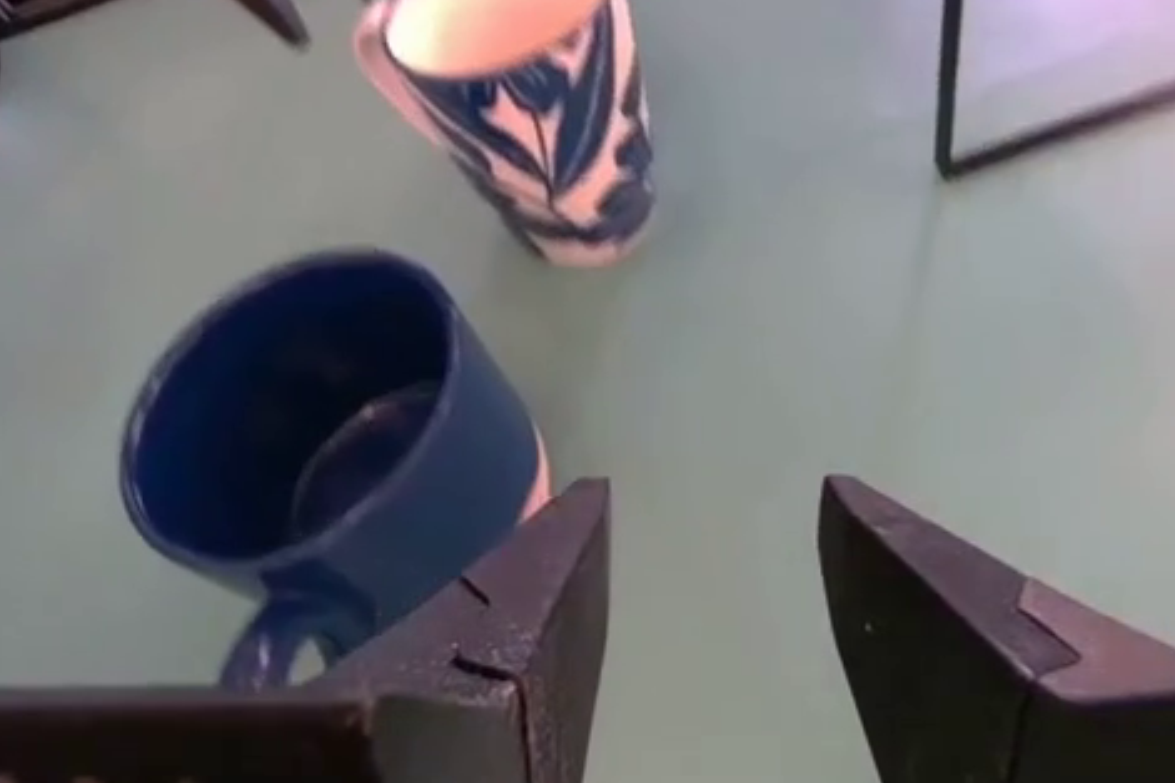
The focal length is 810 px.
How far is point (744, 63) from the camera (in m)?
0.397
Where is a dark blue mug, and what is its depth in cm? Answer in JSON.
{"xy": [338, 470], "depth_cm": 30.0}
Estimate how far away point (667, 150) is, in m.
0.376
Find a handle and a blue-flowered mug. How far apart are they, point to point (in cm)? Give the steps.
Handle: pixel (298, 622), depth ≈ 21.0 cm
Blue-flowered mug: pixel (552, 133), depth ≈ 27.6 cm
Gap in the image plane ≈ 15.9 cm
Depth gap = 27.6 - 21.0 = 6.6 cm
Distance = √(gap in the image plane² + depth gap²) = √(15.9² + 6.6²) = 17.2 cm
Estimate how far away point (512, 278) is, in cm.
35.4
